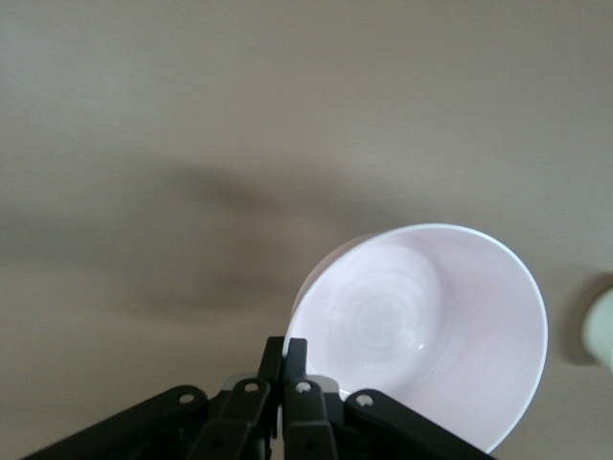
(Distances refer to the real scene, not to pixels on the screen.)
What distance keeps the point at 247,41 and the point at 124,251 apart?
0.569 feet

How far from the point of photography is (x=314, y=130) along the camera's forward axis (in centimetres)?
28.6

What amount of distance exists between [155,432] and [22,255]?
0.726 ft

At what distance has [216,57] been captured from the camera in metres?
0.256

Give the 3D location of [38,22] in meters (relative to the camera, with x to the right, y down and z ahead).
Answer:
(-0.165, -0.129, 0.225)

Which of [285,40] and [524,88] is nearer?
[285,40]

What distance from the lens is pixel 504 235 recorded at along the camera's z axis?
1.177ft

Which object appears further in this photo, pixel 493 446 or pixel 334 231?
pixel 334 231

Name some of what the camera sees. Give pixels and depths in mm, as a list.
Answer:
- pink bowl [421,331]: 199 mm

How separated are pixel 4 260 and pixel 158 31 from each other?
186 mm

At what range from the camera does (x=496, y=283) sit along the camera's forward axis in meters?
0.173

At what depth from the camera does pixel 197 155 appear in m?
0.267

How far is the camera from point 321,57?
0.274 m

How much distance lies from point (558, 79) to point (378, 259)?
283 mm

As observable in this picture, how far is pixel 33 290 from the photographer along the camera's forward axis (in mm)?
259

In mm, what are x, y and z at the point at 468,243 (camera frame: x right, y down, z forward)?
(73, 4, 169)

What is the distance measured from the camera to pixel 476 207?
1.123 ft

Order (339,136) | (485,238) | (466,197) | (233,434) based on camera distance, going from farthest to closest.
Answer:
(466,197) → (339,136) → (485,238) → (233,434)
